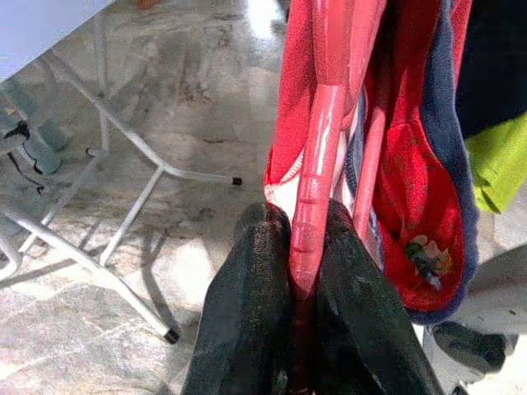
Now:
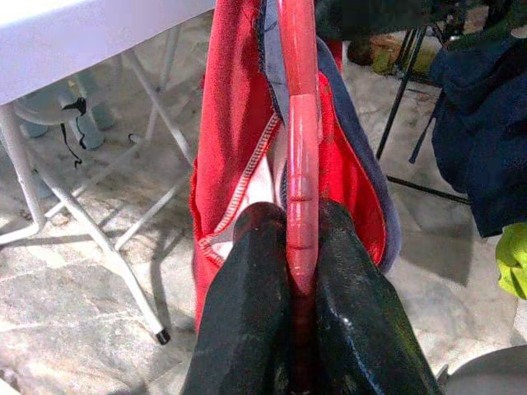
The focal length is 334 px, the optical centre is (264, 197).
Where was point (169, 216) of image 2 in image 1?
[147, 220]
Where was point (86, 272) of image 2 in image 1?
[78, 296]
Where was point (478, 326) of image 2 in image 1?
hidden
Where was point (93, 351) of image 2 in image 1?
[106, 368]
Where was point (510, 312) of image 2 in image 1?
[488, 228]
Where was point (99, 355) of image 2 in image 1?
[113, 370]
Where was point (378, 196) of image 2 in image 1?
moved
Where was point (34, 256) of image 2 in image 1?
[21, 293]
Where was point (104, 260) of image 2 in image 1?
[94, 279]
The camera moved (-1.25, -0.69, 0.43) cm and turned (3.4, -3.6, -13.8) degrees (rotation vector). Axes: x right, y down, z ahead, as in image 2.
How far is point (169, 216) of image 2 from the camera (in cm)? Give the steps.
Match in image 1: (147, 220)
Lens distortion: small
Without the rotation = (147, 220) rotated by (-3.4, 3.6, 13.8) degrees = (165, 213)
Parallax in x = 165 - 169 = -4 px, too small to triangulate
Estimated depth ≈ 100.9 cm
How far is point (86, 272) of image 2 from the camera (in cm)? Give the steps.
Match in image 1: (78, 296)
Lens distortion: small
Without the rotation = (78, 296) rotated by (-3.4, 3.6, 13.8) degrees = (82, 270)
Parallax in x = 82 - 86 = -4 px, too small to triangulate
Estimated depth ≈ 87.8 cm
